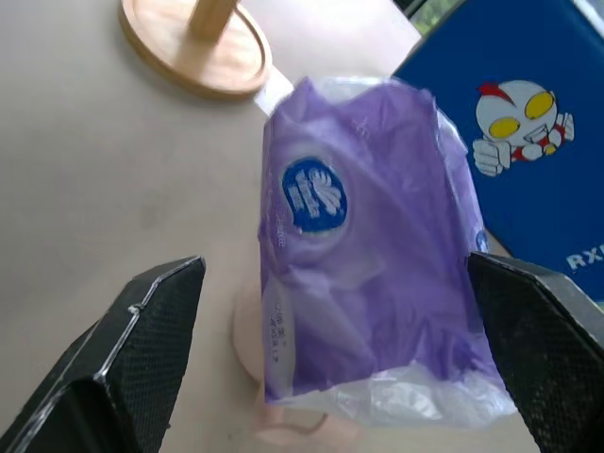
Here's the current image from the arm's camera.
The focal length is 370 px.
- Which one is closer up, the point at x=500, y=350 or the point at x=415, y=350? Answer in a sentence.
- The point at x=500, y=350 is the nearer one.
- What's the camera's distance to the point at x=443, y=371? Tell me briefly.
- Somewhere near 4.1 inches.
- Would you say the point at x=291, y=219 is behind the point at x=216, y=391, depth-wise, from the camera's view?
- No.
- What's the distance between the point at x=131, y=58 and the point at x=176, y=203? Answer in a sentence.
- The distance is about 4.6 inches.
